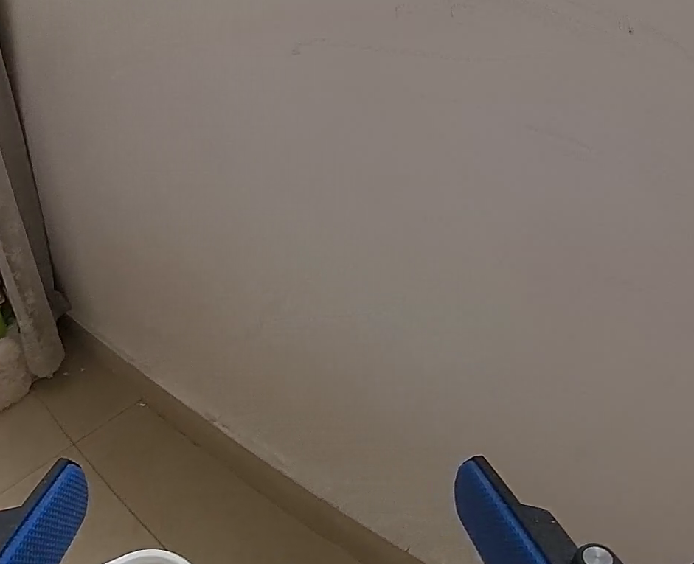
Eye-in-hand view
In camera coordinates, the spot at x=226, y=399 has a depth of 60 cm.
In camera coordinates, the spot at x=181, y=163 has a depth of 45 cm.
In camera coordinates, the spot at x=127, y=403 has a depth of 80 cm.
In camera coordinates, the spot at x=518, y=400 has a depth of 32 cm.
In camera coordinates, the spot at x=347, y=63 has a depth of 29 cm.
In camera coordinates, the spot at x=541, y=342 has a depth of 29 cm.
